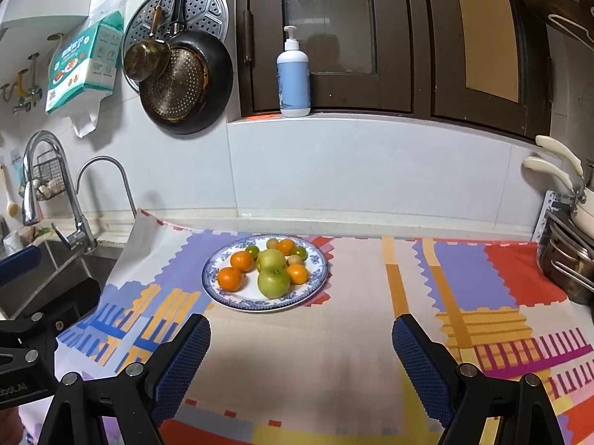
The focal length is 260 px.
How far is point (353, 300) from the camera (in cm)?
37.7
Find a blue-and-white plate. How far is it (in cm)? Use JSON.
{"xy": [247, 299], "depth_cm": 37.4}
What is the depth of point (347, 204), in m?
0.50
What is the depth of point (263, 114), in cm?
47.9
